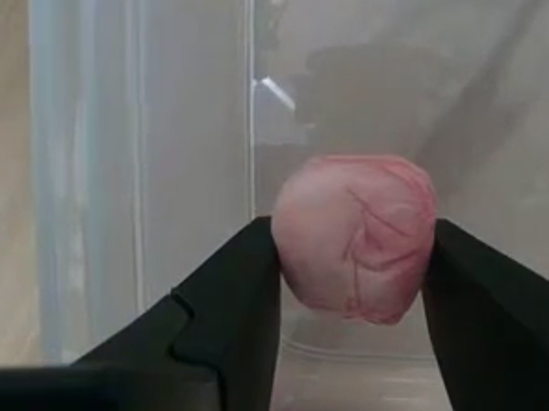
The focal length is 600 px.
Prompt: How wide must the gripper open to fit around the pink round toy fruit located at 357,202? Give it in cm. Use a full sentence.
Response: A grasp on the pink round toy fruit located at 357,202 requires a jaw opening of about 2.5 cm.

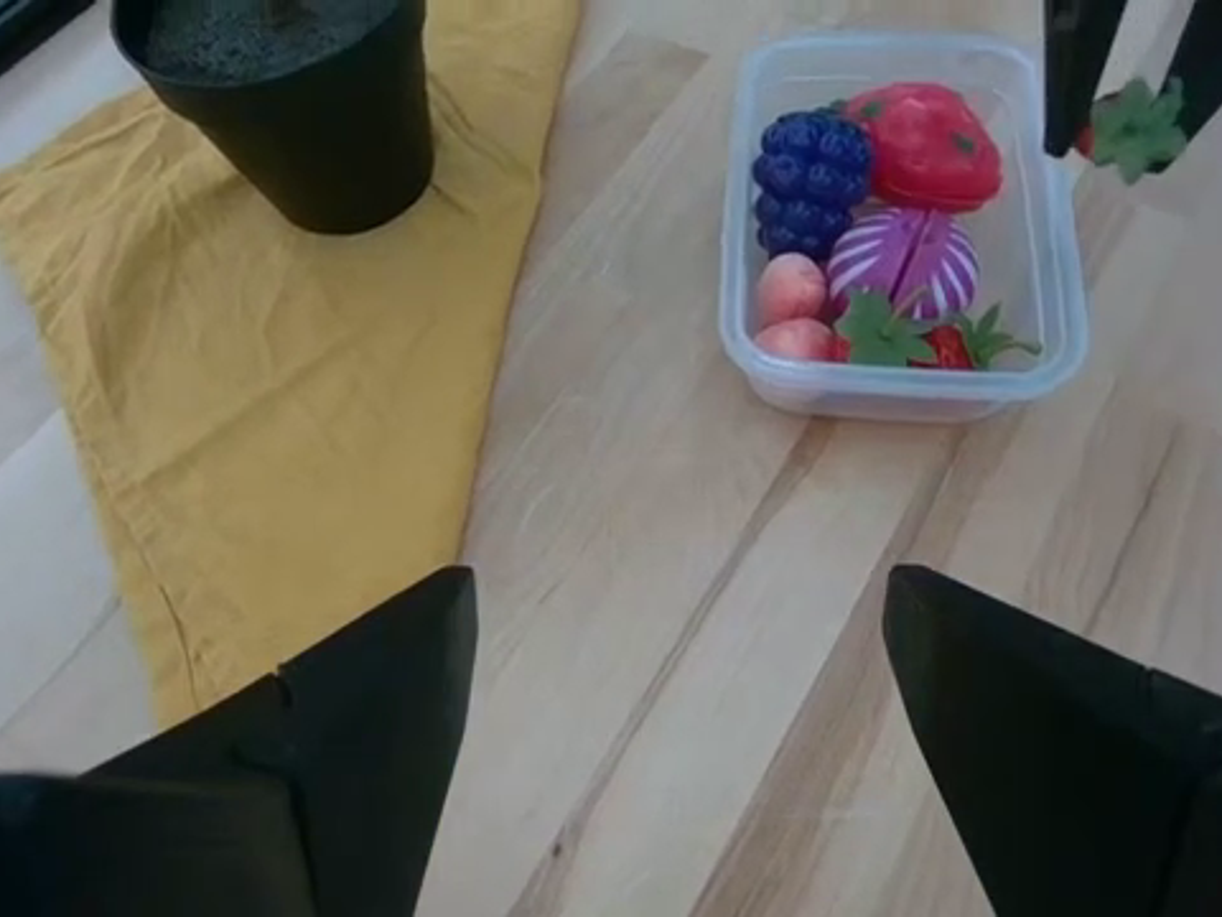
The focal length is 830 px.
Prompt: How wide must the gripper open to fit around the red fruit located at 938,169? Give it in cm. Use a full sentence.
Response: A grasp on the red fruit located at 938,169 requires a jaw opening of about 4.8 cm.

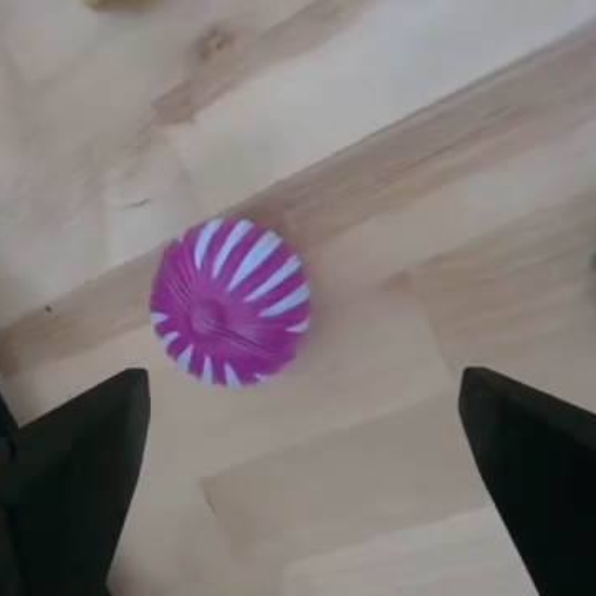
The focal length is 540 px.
Prompt: How wide must the gripper open to fit around the pink white-striped ball? Give it in cm. Use a full sentence.
Response: A grasp on the pink white-striped ball requires a jaw opening of about 5.0 cm.

